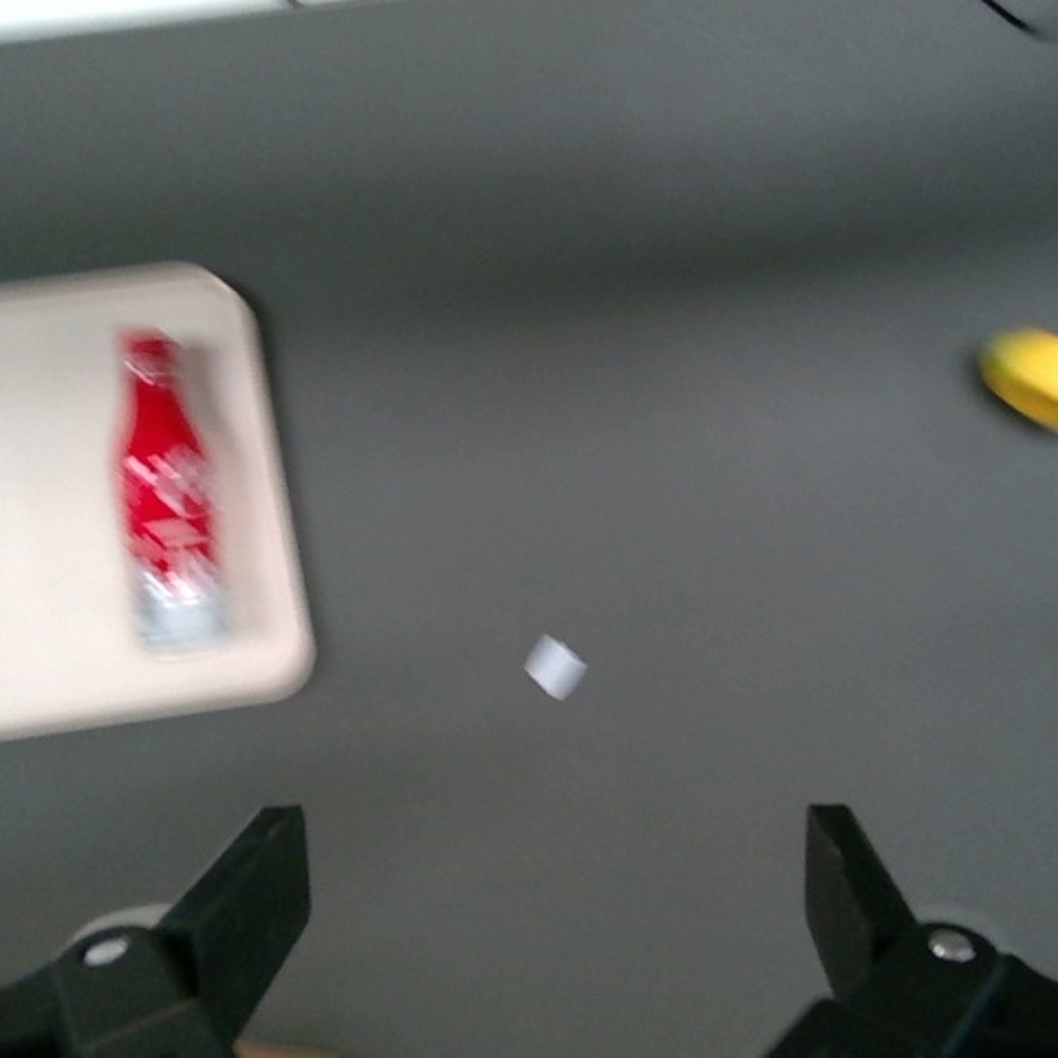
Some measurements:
Along its longest axis, how long is the bottle located at [166, 472], in cm? Tell me briefly. -> Tip to tip, the bottle located at [166, 472] measures about 20.0 centimetres.
Distance of the bottle located at [166, 472] from the lens, in cm? Tell me briefly. -> The distance from the camera to the bottle located at [166, 472] is 50.9 centimetres.
